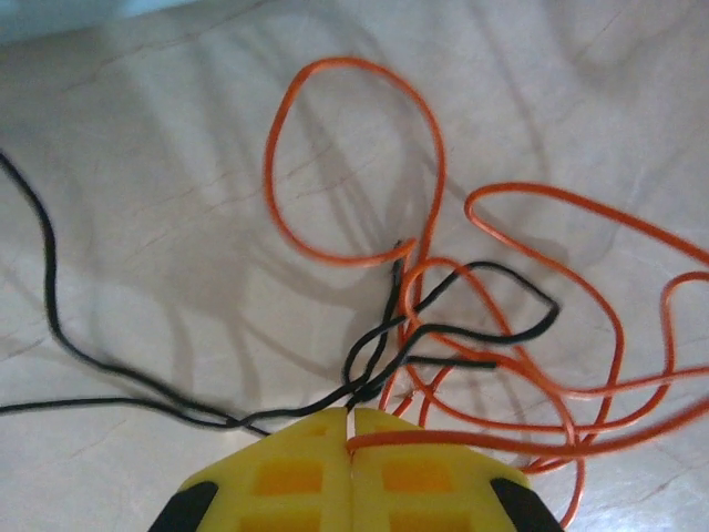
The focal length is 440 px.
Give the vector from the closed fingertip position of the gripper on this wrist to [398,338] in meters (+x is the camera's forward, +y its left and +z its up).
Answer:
(0.011, -0.011, 0.018)

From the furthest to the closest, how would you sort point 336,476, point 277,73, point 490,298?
point 490,298 → point 277,73 → point 336,476

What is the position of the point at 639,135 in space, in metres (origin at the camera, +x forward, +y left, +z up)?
(0.098, -0.067, 0.030)

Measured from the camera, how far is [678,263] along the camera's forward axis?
0.109 metres

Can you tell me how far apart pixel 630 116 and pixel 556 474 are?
0.317 feet

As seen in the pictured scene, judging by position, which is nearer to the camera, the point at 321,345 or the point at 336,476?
the point at 336,476

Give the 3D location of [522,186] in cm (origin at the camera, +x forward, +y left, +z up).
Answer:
(9.8, -3.9, 1.8)

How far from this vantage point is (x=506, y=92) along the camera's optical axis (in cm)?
9.1

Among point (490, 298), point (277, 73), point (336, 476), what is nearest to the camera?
point (336, 476)

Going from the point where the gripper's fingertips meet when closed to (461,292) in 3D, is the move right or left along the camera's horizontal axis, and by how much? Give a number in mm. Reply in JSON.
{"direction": "right", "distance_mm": 26}

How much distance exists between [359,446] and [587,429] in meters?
0.076

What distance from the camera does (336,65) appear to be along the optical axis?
0.085 meters

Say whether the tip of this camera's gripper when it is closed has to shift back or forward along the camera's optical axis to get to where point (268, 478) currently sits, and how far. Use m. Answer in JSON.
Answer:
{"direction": "back", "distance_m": 0.023}

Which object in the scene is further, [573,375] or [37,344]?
[573,375]

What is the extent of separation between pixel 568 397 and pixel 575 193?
0.055m

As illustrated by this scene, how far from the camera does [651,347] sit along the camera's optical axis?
4.54 inches

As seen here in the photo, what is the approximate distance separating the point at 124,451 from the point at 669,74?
0.497 ft

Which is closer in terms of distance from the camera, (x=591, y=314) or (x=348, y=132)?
(x=348, y=132)

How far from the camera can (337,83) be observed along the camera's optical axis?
0.283ft

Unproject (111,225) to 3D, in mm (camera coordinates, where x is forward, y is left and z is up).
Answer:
(88, 48, 9)

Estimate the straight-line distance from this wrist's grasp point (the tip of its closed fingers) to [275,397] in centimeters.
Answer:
2.2

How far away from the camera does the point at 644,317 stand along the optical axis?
112mm

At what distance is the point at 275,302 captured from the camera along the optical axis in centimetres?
9.7

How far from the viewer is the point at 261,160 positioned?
88mm

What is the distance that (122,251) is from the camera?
89 millimetres

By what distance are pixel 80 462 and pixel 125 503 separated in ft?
0.051

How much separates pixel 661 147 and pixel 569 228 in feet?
0.091
